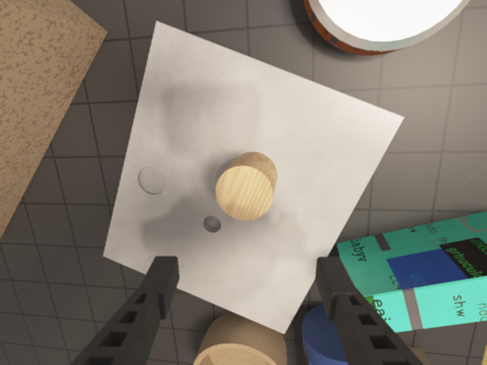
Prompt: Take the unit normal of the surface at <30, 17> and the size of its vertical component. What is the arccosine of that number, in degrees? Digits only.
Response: 90

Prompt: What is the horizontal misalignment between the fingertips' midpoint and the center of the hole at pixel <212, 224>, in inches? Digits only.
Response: 1.7

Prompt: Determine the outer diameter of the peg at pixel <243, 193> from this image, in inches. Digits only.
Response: 1.3

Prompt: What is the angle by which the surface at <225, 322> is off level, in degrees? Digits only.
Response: 86

